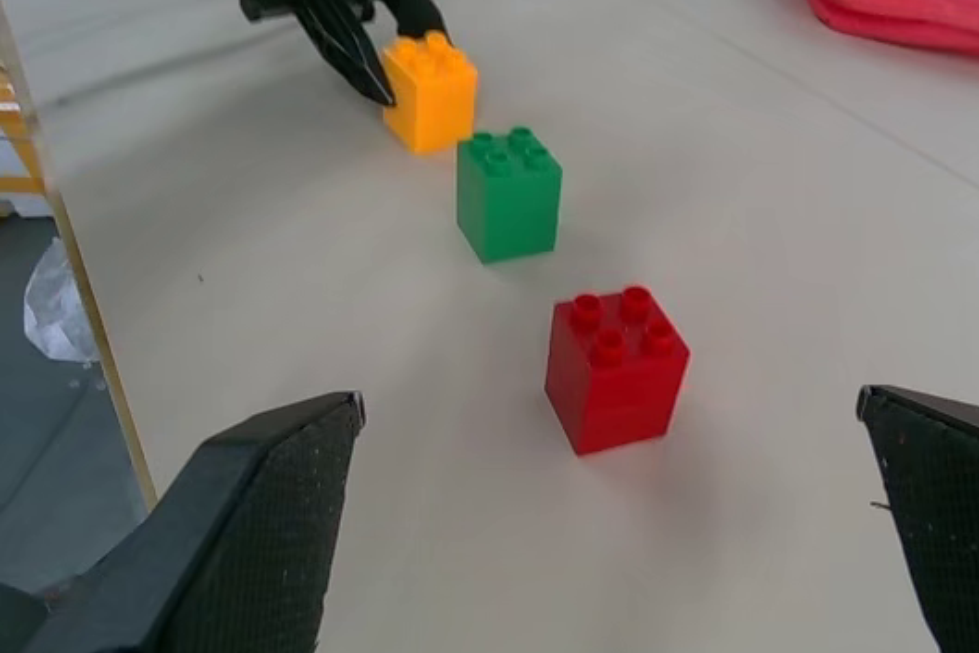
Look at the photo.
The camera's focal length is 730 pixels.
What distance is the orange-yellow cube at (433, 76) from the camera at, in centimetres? Maybe 31.9 centimetres.
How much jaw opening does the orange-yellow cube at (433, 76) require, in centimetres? Best guess: 3.5 centimetres.
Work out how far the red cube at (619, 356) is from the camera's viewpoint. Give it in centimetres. I'd estimate 20.1 centimetres.
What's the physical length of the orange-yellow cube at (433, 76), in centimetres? Somewhere around 5.2 centimetres.
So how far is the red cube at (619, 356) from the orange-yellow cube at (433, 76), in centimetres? Roughly 18.5 centimetres.
